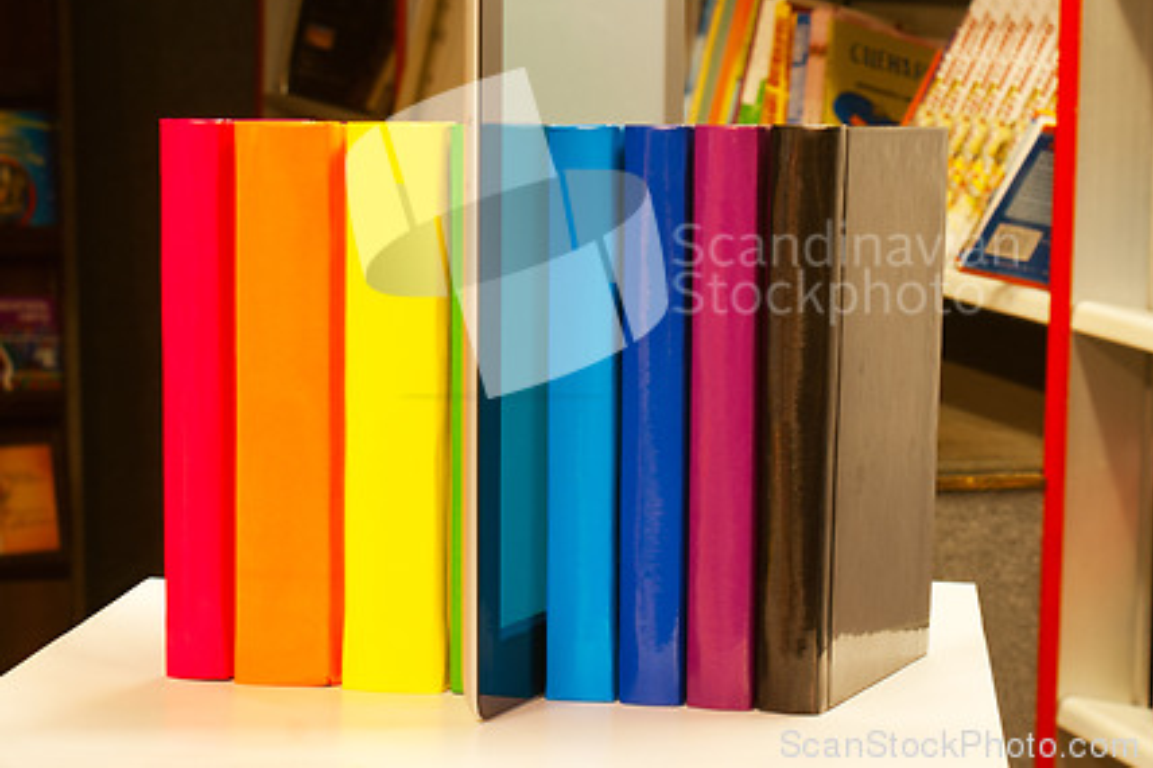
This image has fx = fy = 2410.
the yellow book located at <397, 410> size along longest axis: 17cm.
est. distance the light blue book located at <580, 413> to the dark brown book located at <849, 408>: 8cm.
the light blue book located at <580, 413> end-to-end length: 18cm.
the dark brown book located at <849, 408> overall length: 17cm.
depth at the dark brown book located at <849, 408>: 73cm.
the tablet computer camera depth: 78cm.
